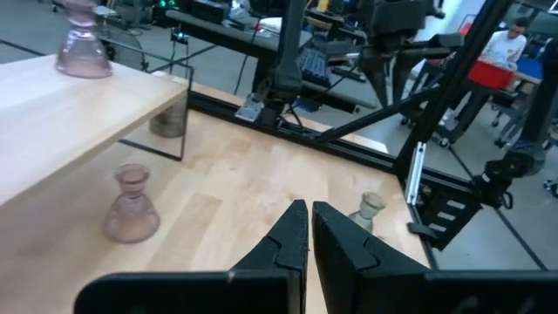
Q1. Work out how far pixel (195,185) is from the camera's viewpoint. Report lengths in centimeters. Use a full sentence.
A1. The camera is separated from pixel (195,185) by 48.7cm.

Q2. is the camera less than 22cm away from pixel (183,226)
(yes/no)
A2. No.

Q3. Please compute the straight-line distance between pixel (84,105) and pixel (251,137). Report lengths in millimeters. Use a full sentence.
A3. Pixel (251,137) lies at a distance from pixel (84,105) of about 388mm.

